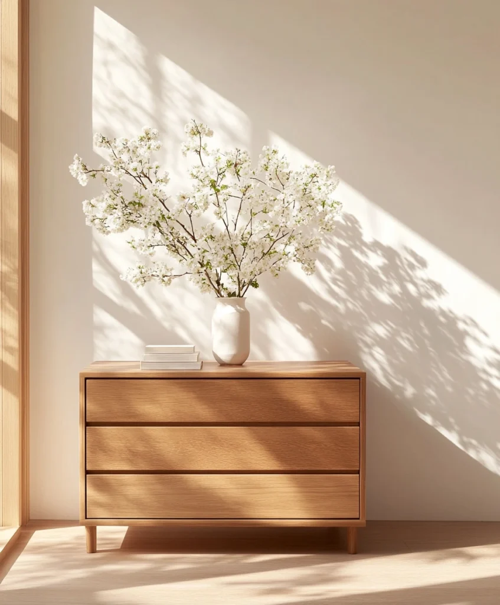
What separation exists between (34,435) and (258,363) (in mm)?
1108

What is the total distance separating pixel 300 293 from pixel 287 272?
0.12 m

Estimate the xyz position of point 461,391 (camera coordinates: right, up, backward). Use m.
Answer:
(0.99, -0.42, -2.93)

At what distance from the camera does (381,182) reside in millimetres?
2896

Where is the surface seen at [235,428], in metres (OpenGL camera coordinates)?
(-0.06, -0.49, -2.43)

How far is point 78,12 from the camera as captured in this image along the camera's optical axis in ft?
9.44

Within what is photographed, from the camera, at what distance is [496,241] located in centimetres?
290

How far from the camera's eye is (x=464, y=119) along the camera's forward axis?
9.49 feet

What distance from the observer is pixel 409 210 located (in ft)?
9.52

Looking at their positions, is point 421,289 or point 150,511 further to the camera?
point 421,289

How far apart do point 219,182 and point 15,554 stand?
5.67 feet

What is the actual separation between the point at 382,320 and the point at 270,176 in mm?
879

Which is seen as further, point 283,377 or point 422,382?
point 422,382

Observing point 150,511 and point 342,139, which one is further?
point 342,139

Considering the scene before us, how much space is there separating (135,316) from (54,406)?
56 cm

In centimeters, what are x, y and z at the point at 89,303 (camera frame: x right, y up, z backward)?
(-75, -1, -291)

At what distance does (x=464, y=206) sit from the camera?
290cm

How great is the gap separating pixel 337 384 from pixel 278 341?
1.74 feet

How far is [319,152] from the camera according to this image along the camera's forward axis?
114 inches

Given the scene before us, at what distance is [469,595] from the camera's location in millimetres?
2135

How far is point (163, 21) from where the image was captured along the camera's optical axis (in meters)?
2.88
